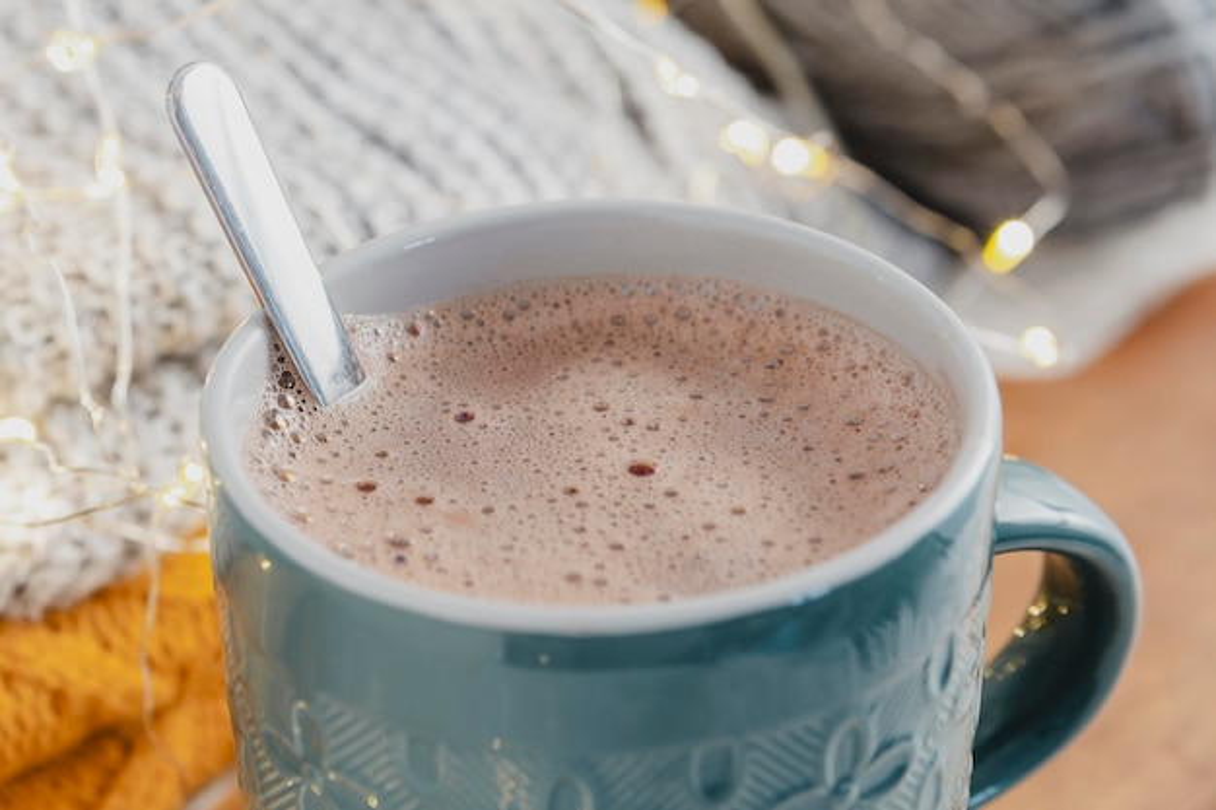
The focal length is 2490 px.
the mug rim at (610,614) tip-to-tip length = 0.08 m
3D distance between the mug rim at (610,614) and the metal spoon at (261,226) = 0.07 m
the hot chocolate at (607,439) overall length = 0.08 m
